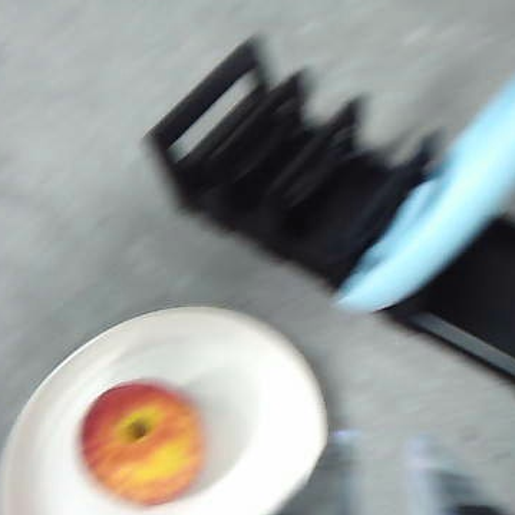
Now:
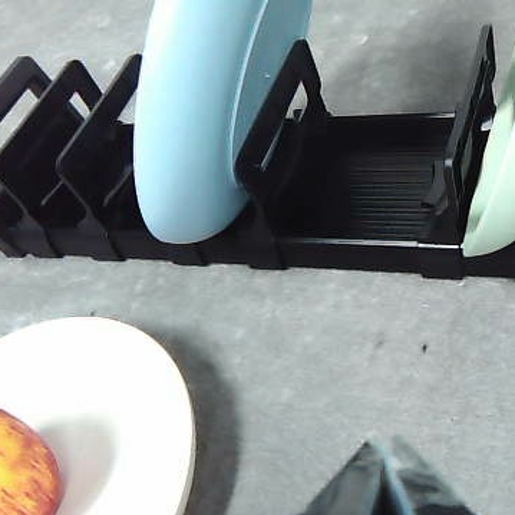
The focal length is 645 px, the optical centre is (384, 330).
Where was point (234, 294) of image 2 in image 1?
[366, 339]
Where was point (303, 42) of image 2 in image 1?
hidden
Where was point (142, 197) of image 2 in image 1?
[353, 299]
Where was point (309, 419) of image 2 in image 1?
[399, 476]
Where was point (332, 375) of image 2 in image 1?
[426, 447]
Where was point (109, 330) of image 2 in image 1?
[265, 337]
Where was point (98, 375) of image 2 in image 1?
[245, 367]
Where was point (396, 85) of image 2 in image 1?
out of view
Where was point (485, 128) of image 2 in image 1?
out of view
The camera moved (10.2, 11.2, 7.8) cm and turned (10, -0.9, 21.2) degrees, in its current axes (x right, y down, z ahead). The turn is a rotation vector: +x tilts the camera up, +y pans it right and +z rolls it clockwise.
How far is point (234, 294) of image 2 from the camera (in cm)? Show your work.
Match in image 1: (366, 339)
Lens distortion: small
Without the rotation = (366, 339) rotated by (-10, 0.9, -21.2) degrees = (401, 455)
Parallax in x = 401 - 234 = 167 px
Pixels from centre = 401 - 384 = 17 px
Depth = (focal length * move right - pixels from centre * move ahead) / parallax = (645 * 10.2 - 17 * 7.8) / 167 = (6579 - 132.6) / 167 = 6446.4 / 167 = 38.6 cm
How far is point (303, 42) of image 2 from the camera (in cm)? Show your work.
Match in image 1: hidden, so can't triangulate
Depth: about 38.1 cm
